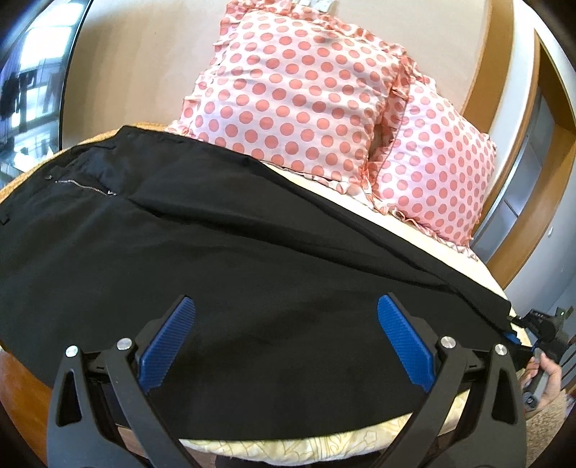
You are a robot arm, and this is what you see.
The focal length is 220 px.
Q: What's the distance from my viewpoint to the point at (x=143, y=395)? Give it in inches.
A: ~1.6 inches
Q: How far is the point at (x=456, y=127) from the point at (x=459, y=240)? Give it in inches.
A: ~12.7 inches
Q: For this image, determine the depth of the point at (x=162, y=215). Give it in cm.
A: ~19.9 centimeters
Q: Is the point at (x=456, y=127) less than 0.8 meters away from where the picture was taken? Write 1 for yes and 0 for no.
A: 1
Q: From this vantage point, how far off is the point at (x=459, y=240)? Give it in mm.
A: ~505 millimeters
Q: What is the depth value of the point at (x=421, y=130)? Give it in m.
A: ~0.429 meters
